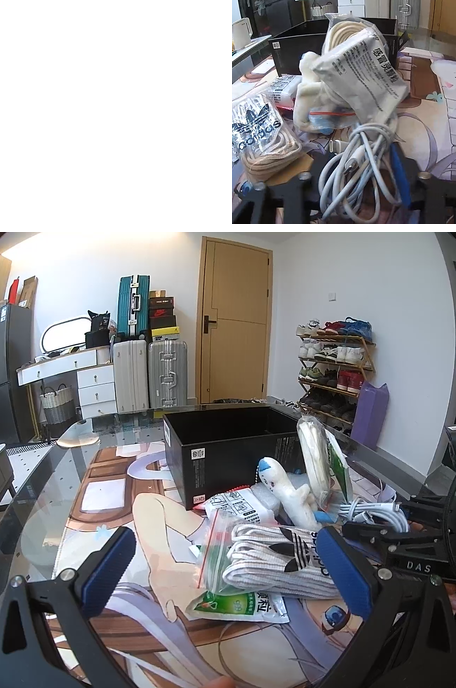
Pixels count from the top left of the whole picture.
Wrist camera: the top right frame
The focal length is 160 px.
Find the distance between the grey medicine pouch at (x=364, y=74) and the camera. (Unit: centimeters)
11.9 cm

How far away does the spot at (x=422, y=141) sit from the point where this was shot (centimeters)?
13.2 cm

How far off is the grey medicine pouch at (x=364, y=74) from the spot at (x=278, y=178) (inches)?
4.5 in

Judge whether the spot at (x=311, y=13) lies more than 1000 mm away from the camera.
Yes

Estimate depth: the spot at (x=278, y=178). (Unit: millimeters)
120 mm

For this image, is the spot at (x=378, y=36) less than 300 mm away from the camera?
Yes

